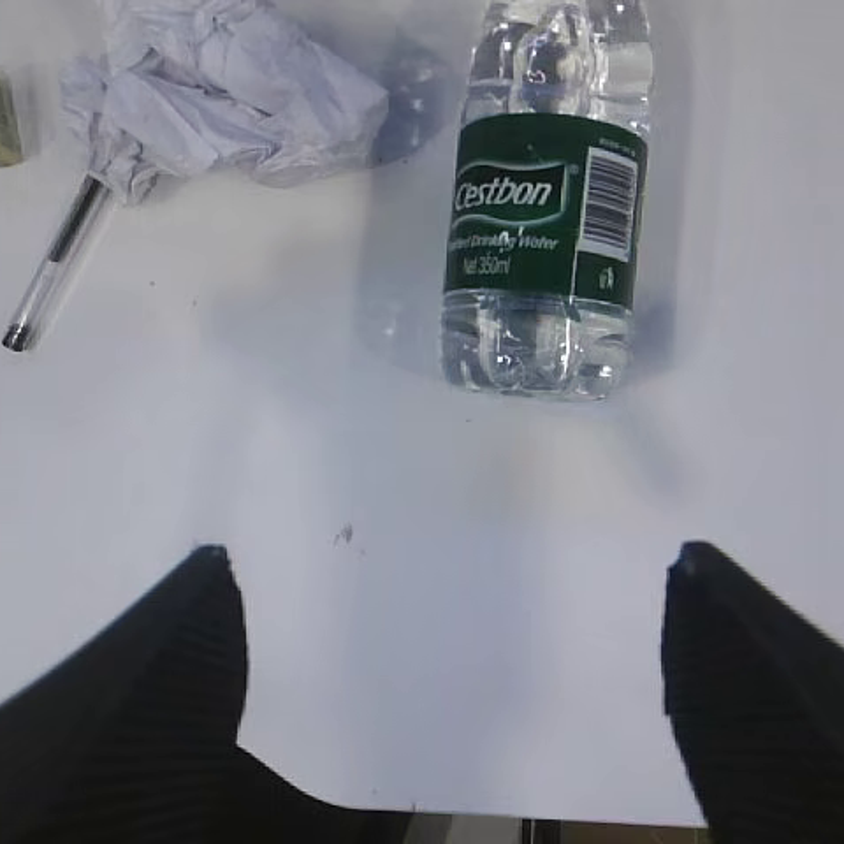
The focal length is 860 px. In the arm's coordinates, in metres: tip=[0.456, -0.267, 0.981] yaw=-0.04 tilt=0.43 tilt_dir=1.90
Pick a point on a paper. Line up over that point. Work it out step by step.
Paper: at (203, 87)
Going straight down, the gripper lands at: (523, 441)
Error right in the image ≈ -0.107 m
Error up in the image ≈ 0.125 m
Image right, in the arm's axes = (cos(yaw), sin(yaw)) = (cos(-0.04), sin(-0.04)) = (0.999, -0.040)
Image up, in the arm's axes = (-sin(yaw), cos(yaw)) = (0.040, 0.999)
Move = error right · image right + error up · image up = -0.107 · (0.999, -0.040) + 0.125 · (0.040, 0.999) = (-0.102, 0.129) m
Target = tip + move = (0.456, -0.267) + (-0.102, 0.129) = (0.354, -0.138) m
Distance to move = √((-0.102)² + 0.129²) = 0.164 m
Lined up to begin with (within 0.02 m)? 0.164 ≥ 0.02, so no
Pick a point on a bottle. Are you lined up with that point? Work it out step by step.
Bottle: at (551, 162)
Going straight down, the gripper lands at: (523, 441)
Error right in the image ≈ 0.011 m
Error up in the image ≈ 0.089 m
Image right, in the arm's axes = (cos(yaw), sin(yaw)) = (cos(-0.04), sin(-0.04)) = (0.999, -0.040)
Image up, in the arm's axes = (-sin(yaw), cos(yaw)) = (0.040, 0.999)
Move = error right · image right + error up · image up = 0.011 · (0.999, -0.040) + 0.089 · (0.040, 0.999) = (0.015, 0.088) m
Target = tip + move = (0.456, -0.267) + (0.015, 0.088) = (0.471, -0.179) m
Distance to move = √(0.015² + 0.088²) = 0.089 m
Lined up (within 0.02 m)? 0.089 ≥ 0.02, so no
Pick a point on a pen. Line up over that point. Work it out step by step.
Pen: at (43, 294)
Going straight down, the gripper lands at: (523, 441)
Error right in the image ≈ -0.186 m
Error up in the image ≈ 0.058 m
Image right, in the arm's axes = (cos(yaw), sin(yaw)) = (cos(-0.04), sin(-0.04)) = (0.999, -0.040)
Image up, in the arm's axes = (-sin(yaw), cos(yaw)) = (0.040, 0.999)
Move = error right · image right + error up · image up = -0.186 · (0.999, -0.040) + 0.058 · (0.040, 0.999) = (-0.183, 0.065) m
Target = tip + move = (0.456, -0.267) + (-0.183, 0.065) = (0.273, -0.202) m
Distance to move = √((-0.183)² + 0.065²) = 0.194 m
Lined up to begin with (within 0.02 m)? 0.194 ≥ 0.02, so no
